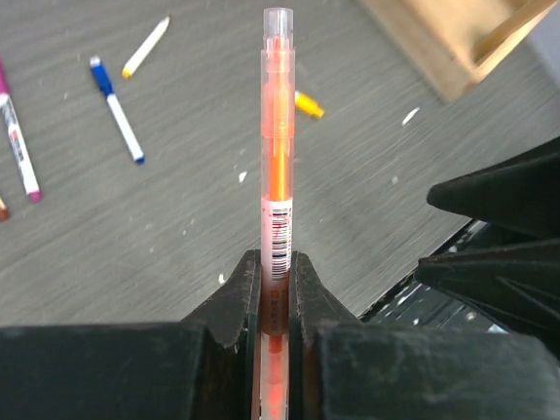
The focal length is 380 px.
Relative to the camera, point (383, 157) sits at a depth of 457mm.
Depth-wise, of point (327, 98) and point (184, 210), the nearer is point (184, 210).
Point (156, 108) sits 385mm from the camera.
